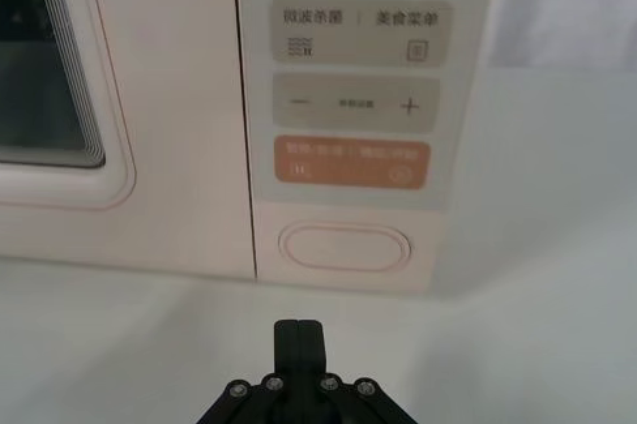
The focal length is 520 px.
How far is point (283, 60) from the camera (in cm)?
17.7
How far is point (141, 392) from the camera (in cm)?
21.8
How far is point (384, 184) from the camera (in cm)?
20.2
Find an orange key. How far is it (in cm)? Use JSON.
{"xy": [353, 162], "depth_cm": 19.7}
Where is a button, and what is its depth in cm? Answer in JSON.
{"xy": [342, 248], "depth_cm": 22.5}
